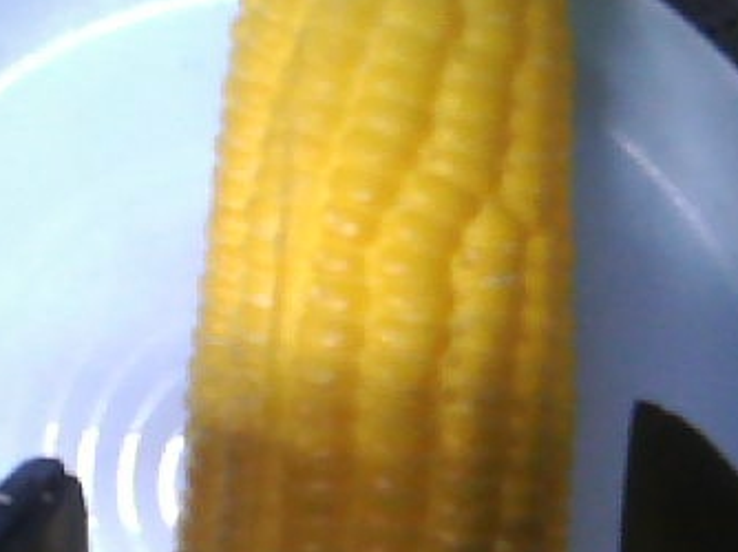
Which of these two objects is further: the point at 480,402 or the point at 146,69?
the point at 146,69

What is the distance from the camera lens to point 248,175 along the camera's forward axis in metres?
0.125

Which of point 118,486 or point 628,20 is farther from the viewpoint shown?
point 118,486

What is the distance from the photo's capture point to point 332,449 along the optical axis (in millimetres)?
120

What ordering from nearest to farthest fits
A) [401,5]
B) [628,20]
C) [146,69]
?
[401,5] → [628,20] → [146,69]

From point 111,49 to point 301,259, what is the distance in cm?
6.7

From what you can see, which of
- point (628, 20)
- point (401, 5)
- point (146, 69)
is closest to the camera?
point (401, 5)

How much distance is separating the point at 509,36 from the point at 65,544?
0.230 feet

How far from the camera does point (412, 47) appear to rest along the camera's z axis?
118mm

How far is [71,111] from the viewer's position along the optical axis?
0.561 ft

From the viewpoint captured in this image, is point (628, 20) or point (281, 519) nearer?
point (281, 519)

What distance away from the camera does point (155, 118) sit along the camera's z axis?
0.557ft

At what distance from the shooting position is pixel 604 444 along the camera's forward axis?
16.5 cm

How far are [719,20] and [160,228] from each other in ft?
0.295

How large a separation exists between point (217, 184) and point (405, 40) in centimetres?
2.9

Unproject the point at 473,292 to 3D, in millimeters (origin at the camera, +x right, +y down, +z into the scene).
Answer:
(11, 2, 119)

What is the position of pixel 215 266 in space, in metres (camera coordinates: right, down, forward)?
(-0.018, -0.001, 0.129)

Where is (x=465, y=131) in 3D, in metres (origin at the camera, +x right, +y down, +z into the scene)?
(0.010, -0.016, 0.118)

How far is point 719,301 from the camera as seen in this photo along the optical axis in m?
0.154

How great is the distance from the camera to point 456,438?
0.120 m

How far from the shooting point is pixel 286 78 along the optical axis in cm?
12.1
